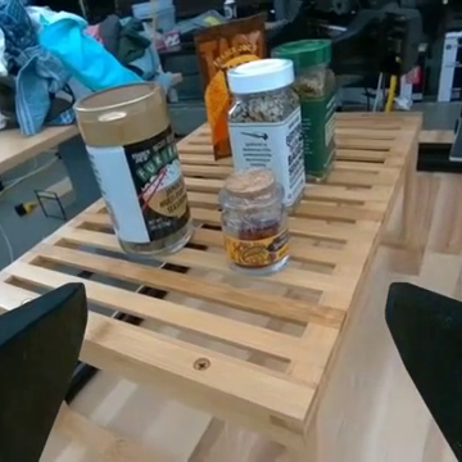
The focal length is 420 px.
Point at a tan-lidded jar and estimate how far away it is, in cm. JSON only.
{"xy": [123, 119], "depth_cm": 24.7}
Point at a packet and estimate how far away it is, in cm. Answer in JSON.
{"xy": [231, 45], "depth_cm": 39.2}
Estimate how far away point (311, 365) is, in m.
0.20
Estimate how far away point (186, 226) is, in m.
0.31
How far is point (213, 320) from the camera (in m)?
0.24
